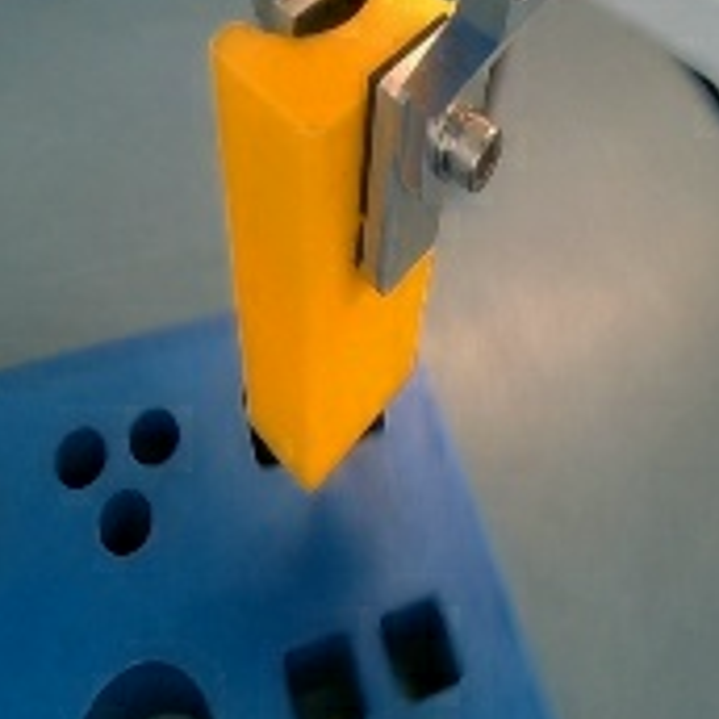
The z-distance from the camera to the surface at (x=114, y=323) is 31.6 centimetres.
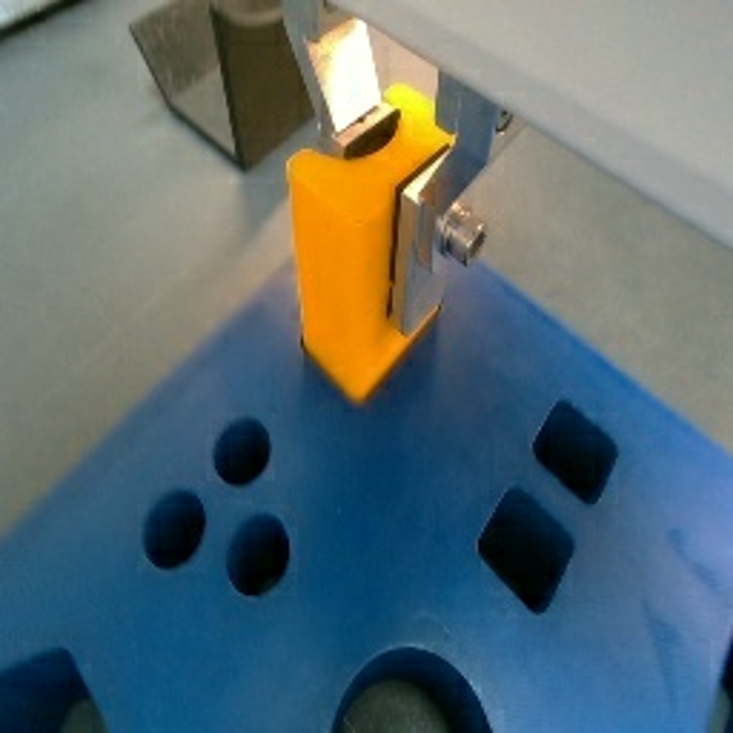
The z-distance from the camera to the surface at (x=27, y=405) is 21.0 centimetres.
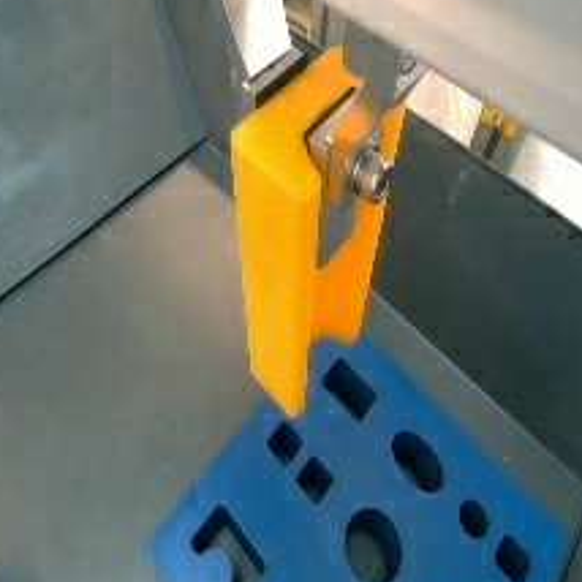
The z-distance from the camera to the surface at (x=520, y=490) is 34.1 centimetres.
